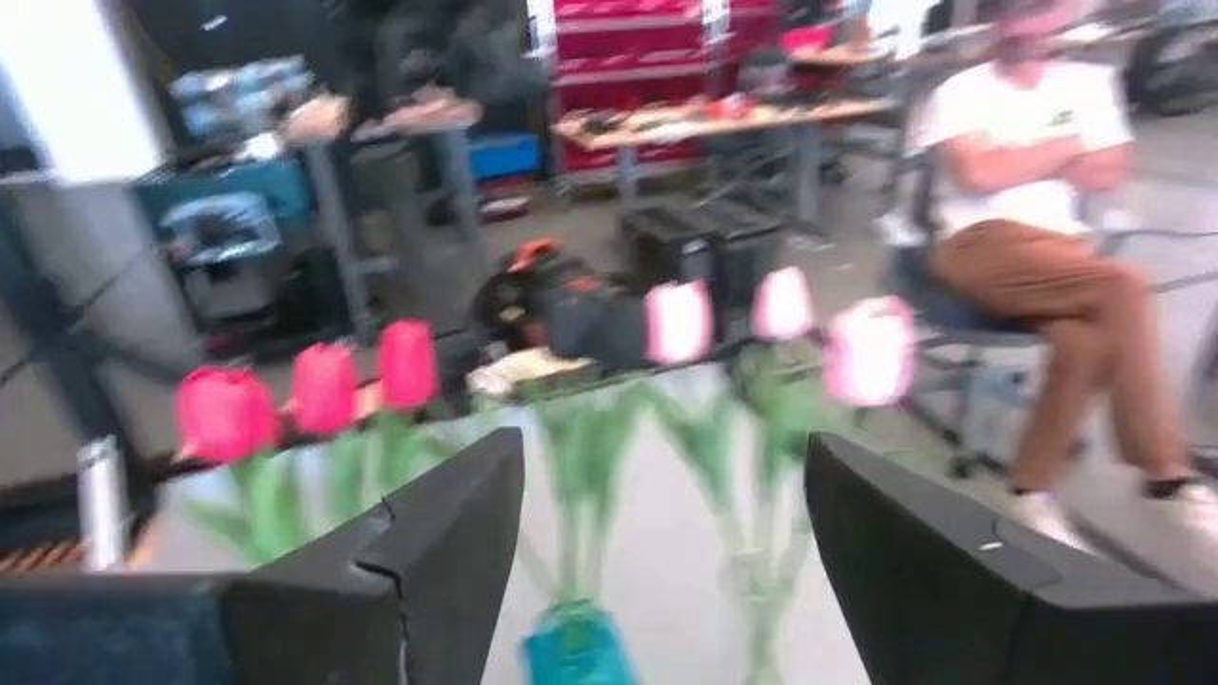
Roughly how long would you say the red tulip @ (324, 370) is in centimeters? No need to be exact. -> 5 cm
Roughly how long would you say the red-headed artificial tulip @ (408, 351) is in centimeters? No need to be exact. -> 5 cm
The red-headed artificial tulip @ (408, 351) width in centimeters? No need to be exact. -> 3 cm
